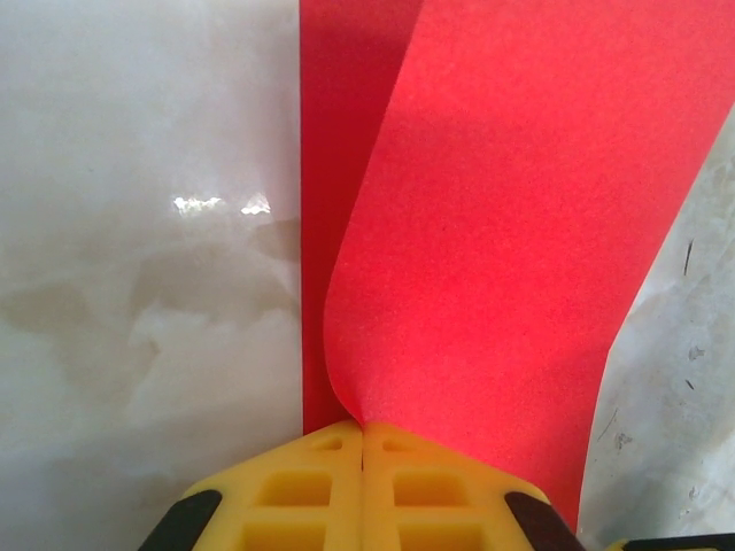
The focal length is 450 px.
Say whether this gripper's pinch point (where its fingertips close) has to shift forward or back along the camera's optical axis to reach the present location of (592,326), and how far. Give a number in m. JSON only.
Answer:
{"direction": "forward", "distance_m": 0.037}

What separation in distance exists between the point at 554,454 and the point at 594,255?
0.060 m

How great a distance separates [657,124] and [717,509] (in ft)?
0.659

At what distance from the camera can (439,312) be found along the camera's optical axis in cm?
9.9

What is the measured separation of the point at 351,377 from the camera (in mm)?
90

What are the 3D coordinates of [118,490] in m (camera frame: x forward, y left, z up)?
(0.071, 0.038, -0.034)

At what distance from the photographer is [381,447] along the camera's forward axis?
0.078 m

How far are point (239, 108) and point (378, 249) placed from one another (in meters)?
0.036

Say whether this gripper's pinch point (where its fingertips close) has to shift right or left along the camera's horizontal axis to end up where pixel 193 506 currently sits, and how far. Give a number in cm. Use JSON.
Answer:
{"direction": "left", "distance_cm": 2.3}

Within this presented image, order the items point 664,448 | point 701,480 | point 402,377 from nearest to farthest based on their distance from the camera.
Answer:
point 402,377, point 664,448, point 701,480

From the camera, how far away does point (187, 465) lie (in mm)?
76

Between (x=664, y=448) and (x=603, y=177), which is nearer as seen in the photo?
(x=603, y=177)

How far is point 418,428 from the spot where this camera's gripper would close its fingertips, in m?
0.015

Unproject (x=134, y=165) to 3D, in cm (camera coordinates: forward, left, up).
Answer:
(6.5, 3.3, 1.6)

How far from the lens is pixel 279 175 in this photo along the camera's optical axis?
7.6cm

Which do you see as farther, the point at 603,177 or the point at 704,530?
the point at 704,530

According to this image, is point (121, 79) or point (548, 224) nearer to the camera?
point (121, 79)

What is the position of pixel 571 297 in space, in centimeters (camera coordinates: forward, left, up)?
(12.3, -5.8, -0.5)

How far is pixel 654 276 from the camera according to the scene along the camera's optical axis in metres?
0.149

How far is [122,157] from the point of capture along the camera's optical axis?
64mm

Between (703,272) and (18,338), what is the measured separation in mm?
206

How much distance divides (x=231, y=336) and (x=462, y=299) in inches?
2.04

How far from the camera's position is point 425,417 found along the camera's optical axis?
4.04 inches

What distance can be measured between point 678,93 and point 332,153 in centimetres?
11.2

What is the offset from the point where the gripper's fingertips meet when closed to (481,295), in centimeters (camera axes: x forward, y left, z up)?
(1.1, -2.7, 3.1)

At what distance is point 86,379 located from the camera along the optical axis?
6.6 centimetres

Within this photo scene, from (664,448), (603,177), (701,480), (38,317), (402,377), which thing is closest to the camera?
(38,317)
